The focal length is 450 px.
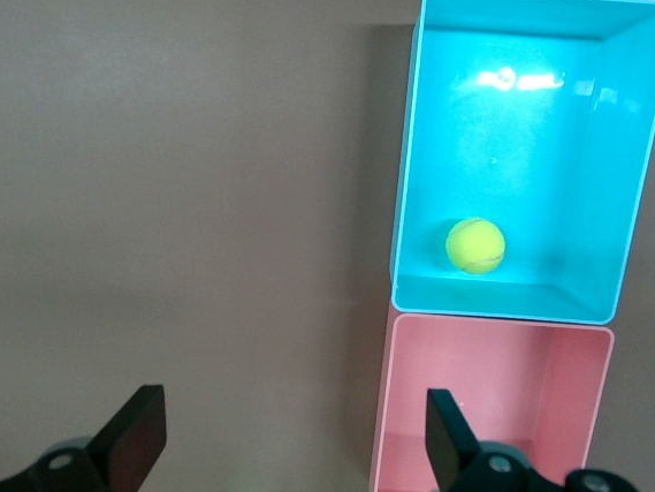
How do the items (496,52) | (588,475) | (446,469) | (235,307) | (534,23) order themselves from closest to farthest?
(588,475), (446,469), (534,23), (496,52), (235,307)

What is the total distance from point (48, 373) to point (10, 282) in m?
0.13

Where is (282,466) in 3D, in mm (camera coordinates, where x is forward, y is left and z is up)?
(637, 64, -312)

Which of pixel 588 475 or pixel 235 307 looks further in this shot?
pixel 235 307

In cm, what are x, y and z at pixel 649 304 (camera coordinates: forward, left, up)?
(57.1, -41.6, -7.6)

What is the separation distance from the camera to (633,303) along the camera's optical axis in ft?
1.87

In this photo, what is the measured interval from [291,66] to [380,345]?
1.200ft

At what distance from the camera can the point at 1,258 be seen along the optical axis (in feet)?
1.86

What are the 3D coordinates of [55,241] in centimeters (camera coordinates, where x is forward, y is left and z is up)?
(56.2, 34.5, 0.6)

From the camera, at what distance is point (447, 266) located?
1.864 ft

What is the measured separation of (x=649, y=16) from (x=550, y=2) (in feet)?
0.34

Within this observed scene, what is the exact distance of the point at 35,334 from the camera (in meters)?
0.59

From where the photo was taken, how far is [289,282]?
57.2 centimetres

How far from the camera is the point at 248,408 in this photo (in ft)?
2.02

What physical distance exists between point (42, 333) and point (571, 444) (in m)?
0.69

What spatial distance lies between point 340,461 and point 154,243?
15.51 inches

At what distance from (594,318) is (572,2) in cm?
32.2

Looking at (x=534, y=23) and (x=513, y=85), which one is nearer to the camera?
(x=534, y=23)

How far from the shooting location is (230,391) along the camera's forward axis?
60.9 centimetres

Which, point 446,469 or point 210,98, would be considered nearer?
point 446,469

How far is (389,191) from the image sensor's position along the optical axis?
21.40 inches

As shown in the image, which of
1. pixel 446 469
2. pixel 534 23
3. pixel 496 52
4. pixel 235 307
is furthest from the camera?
pixel 235 307

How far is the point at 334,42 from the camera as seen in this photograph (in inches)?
19.82
